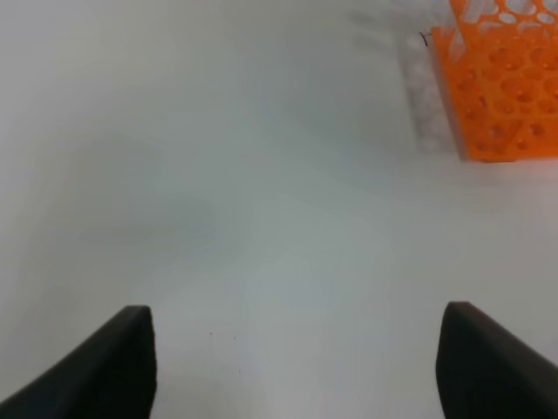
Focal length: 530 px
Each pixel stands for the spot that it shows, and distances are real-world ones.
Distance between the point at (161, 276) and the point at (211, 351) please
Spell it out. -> seven centimetres
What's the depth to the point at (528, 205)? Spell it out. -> forty-three centimetres
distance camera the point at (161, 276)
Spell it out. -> thirty-eight centimetres
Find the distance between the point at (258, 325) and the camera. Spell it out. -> thirty-six centimetres
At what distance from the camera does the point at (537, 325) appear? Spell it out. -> thirty-eight centimetres
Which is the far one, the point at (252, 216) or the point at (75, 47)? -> the point at (75, 47)
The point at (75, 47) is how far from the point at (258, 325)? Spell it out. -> thirty-three centimetres
